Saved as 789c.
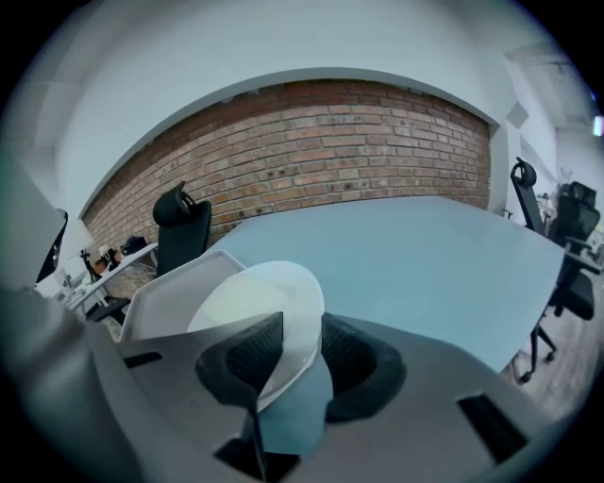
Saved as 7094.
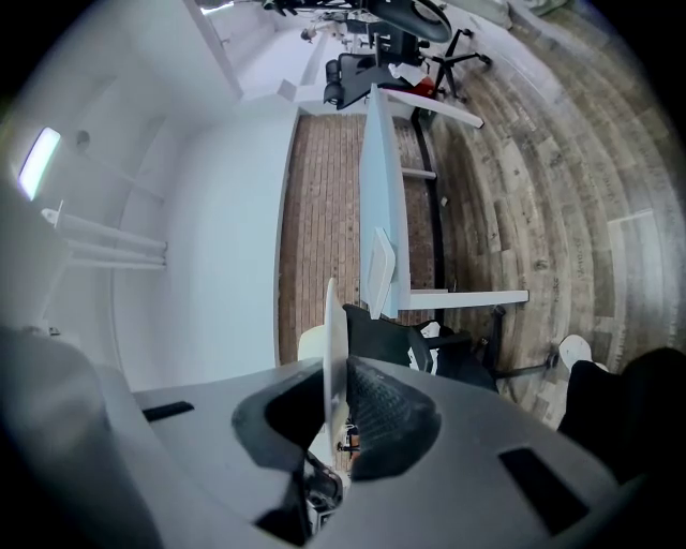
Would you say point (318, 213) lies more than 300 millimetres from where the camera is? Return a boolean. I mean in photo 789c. true
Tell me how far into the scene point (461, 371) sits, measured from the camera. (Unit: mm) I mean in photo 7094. Around 478 millimetres.
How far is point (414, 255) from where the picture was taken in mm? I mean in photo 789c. Around 229 millimetres.
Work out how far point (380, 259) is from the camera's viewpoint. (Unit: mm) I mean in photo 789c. Close to 240 millimetres.
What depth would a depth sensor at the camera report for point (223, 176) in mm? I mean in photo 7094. It's 1261 millimetres away.
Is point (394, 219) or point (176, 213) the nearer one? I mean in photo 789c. Point (394, 219) is closer to the camera.
